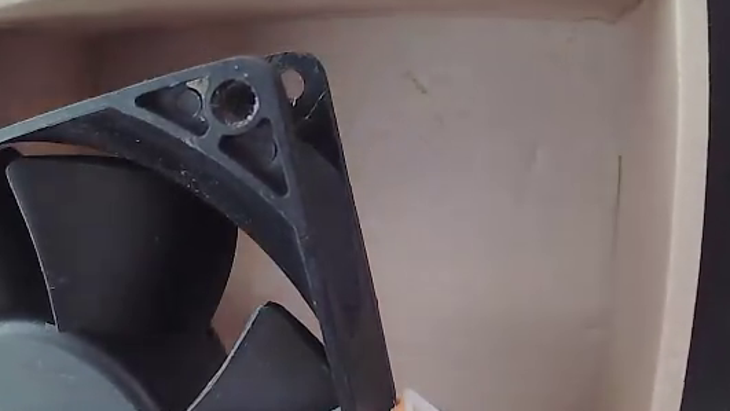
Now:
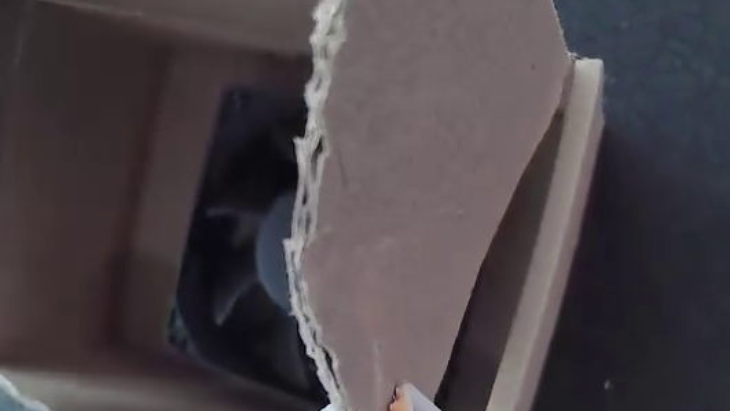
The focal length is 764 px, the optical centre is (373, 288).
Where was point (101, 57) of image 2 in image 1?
[25, 74]
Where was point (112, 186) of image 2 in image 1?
hidden
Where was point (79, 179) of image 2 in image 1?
hidden
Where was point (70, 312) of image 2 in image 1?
hidden
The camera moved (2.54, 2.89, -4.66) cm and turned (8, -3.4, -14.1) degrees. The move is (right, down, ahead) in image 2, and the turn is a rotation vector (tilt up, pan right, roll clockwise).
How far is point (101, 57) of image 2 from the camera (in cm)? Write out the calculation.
In image 1: (25, 74)
Lens distortion: too large to triangulate
Depth by eye ≈ 24.6 cm
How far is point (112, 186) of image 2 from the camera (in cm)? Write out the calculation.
In image 1: hidden, so can't triangulate
Depth by eye ≈ 27.2 cm
